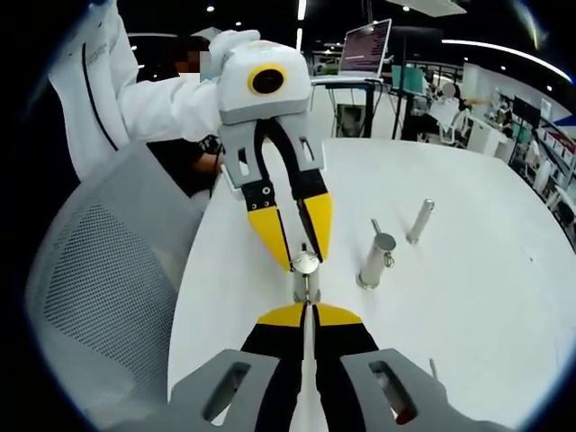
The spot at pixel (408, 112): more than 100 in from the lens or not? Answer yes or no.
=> no
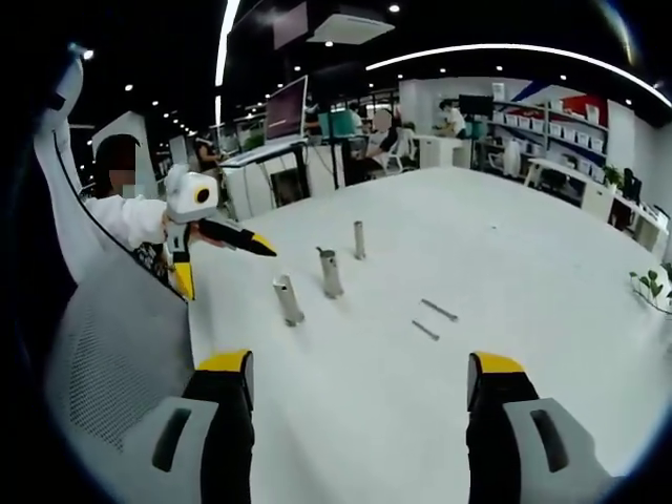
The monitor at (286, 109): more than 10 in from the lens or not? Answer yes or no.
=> yes
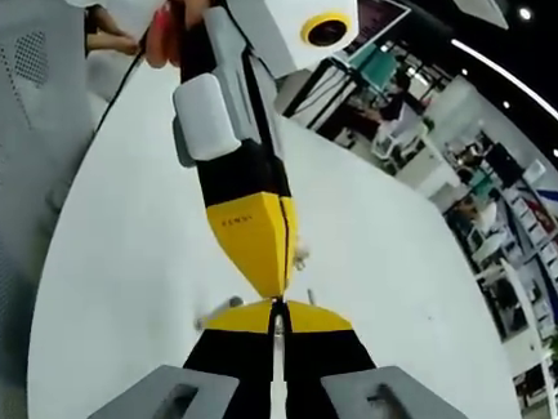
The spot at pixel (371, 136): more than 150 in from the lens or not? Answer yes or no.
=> no
